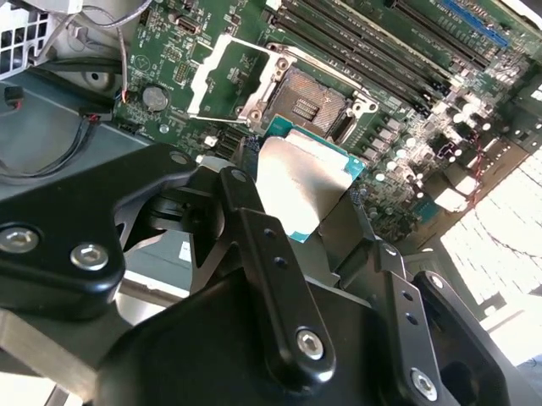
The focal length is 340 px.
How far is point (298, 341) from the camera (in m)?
0.06
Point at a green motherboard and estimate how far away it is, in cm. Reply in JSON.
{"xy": [405, 84], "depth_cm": 26.2}
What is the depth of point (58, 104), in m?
0.28
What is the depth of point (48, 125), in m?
0.25
